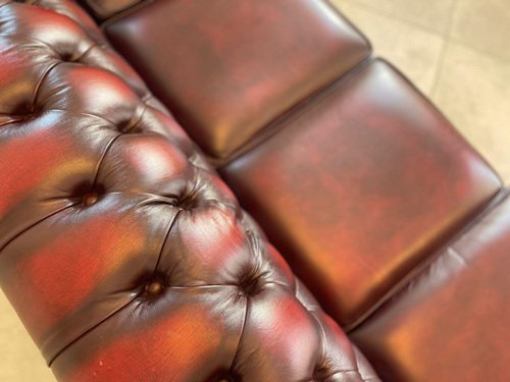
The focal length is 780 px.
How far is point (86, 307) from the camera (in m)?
1.427
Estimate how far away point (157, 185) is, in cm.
152.1
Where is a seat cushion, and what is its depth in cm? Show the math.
Location: (362, 187)
Edge pixels: (276, 244), (452, 128)
Size in the image = sqrt((452 - 276)**2 + (244 - 128)**2) = 211 px
True size ~ 50.0 cm
Distance = focal length * true size / size in the image = 780 * 50.0 / 211 = 184.8 cm
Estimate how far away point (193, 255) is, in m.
1.471
